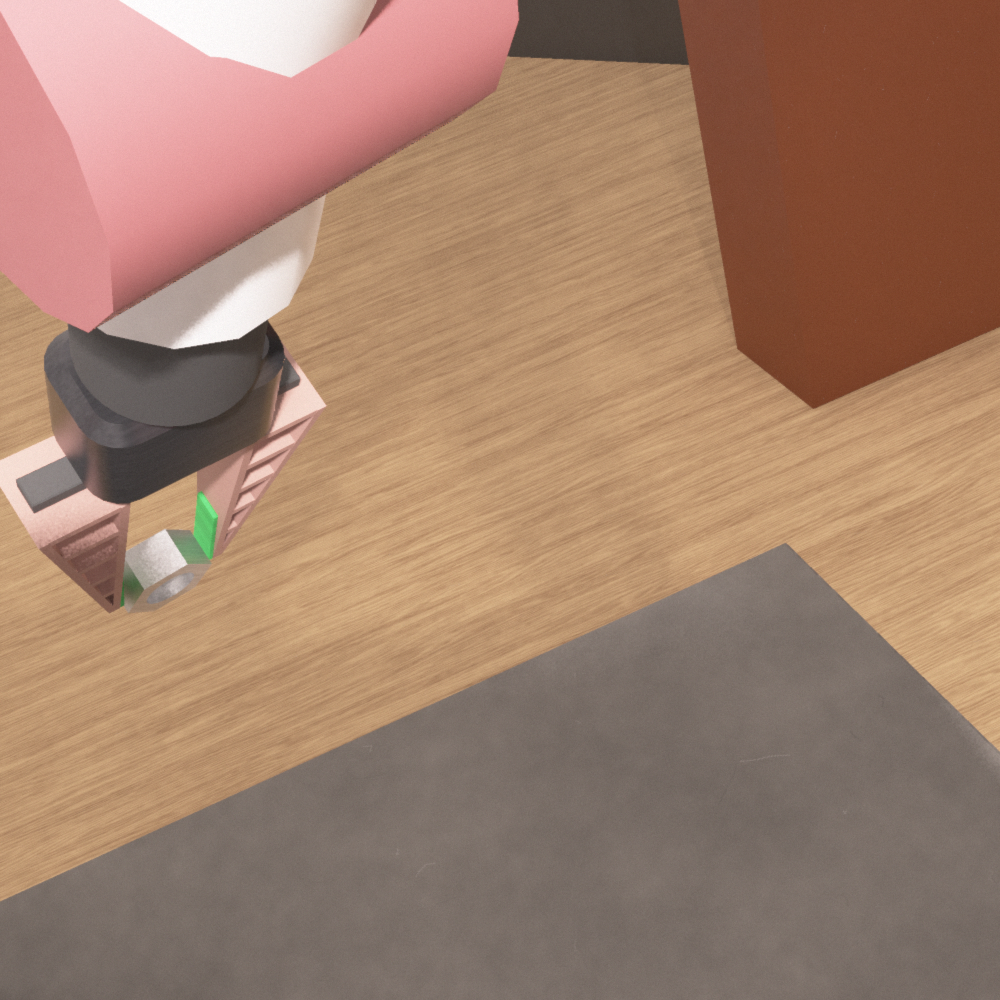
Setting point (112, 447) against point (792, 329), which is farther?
point (792, 329)

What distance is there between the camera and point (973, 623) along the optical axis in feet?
5.052

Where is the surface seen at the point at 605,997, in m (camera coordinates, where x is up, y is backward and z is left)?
(-0.172, -0.445, -0.036)

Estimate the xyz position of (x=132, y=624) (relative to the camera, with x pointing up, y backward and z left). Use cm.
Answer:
(-19.0, -197.3, 56.2)

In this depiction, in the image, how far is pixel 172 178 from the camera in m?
0.210

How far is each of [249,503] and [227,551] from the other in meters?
1.632

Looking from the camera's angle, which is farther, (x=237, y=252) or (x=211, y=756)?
(x=211, y=756)

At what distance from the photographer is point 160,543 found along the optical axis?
49.5 centimetres

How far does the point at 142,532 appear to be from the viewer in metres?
2.177

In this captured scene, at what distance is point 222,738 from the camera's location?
1.715 metres

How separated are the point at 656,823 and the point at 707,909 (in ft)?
0.146

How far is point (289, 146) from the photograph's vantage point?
0.735 ft

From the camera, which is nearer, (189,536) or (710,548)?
(189,536)

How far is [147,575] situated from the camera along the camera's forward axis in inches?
19.30

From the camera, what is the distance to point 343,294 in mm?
2732

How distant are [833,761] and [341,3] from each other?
1.246 ft

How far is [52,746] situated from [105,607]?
1.422 metres

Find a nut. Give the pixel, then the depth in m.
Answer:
(162, 569), 0.492 m
